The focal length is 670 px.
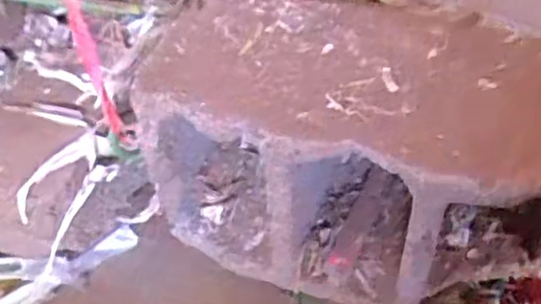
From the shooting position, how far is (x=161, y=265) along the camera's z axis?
2.339ft

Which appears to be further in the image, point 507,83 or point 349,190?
point 349,190

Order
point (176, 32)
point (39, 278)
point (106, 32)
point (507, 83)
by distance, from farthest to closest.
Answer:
1. point (39, 278)
2. point (106, 32)
3. point (176, 32)
4. point (507, 83)

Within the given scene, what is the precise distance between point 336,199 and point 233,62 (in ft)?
0.68

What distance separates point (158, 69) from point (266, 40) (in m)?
0.09

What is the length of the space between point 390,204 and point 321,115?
0.20 m

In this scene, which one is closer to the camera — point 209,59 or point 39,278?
point 209,59

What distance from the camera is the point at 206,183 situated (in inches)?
25.89

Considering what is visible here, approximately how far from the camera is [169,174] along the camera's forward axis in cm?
61.0

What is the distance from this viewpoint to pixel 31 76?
0.64 m

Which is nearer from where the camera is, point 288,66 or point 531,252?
point 288,66

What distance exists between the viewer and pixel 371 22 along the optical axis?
58.5 cm

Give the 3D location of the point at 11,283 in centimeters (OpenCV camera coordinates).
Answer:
(-28.2, 14.3, 72.9)

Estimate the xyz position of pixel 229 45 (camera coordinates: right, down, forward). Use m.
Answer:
(-0.035, -0.090, 0.568)

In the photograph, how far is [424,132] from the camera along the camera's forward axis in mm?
500

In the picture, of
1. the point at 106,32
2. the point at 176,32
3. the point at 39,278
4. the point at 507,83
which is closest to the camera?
the point at 507,83

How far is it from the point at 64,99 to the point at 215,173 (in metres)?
0.16

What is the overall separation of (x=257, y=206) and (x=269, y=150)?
174 millimetres

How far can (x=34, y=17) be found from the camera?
0.66m

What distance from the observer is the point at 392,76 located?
1.758 ft

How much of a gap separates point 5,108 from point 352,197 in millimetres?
356

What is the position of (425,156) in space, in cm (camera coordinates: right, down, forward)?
(11.0, 0.3, 48.5)

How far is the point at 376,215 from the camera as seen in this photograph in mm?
676
